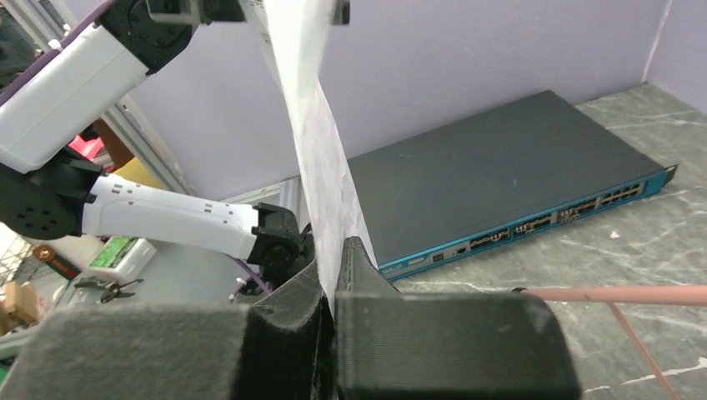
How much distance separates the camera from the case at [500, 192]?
That's 0.564 meters.
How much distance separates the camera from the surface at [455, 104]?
That's 0.742 meters.
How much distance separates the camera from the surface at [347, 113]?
That's 0.733 meters.
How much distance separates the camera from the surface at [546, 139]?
That's 0.621 meters.
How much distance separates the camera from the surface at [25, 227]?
That's 0.381 meters.
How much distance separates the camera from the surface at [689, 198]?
That's 0.511 meters.
